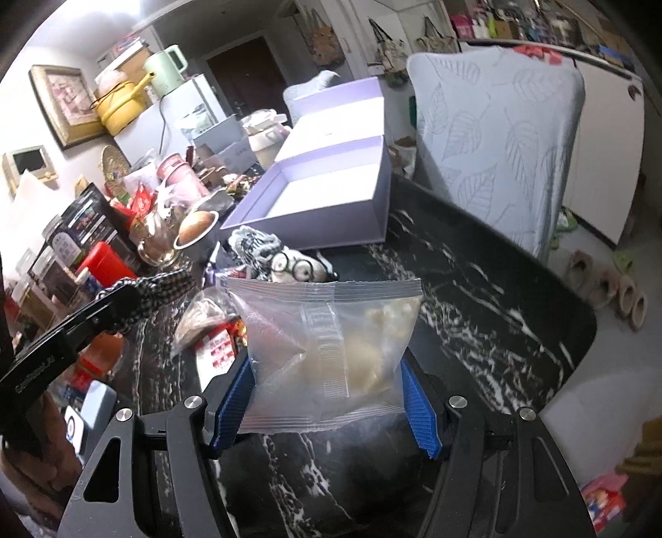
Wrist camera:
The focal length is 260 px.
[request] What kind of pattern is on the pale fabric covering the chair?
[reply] Leaves
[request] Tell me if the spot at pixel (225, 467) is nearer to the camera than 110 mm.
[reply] Nope.
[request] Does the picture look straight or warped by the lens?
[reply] It looks warped, with a wide-angle lens bending the edges of the scene.
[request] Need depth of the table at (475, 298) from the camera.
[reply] Roughly 197 mm.
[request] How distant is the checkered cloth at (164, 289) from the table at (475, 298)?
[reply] Roughly 255 mm.
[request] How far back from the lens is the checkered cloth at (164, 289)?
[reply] Roughly 163 mm.
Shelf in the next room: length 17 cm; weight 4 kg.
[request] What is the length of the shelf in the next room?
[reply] 17 cm
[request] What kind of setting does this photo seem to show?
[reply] It shows a cluttered room in a home, with a table full of household items.
